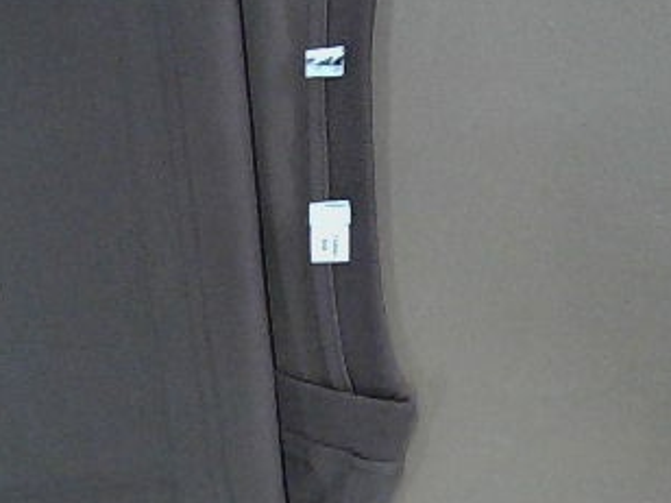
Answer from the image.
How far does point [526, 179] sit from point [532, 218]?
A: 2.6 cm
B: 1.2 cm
B
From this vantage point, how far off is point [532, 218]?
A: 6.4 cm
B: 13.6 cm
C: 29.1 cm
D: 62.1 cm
C
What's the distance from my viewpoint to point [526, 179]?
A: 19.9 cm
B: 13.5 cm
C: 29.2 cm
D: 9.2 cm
C
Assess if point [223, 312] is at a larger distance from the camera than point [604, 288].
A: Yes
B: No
A
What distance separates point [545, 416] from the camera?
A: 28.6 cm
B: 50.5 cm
A
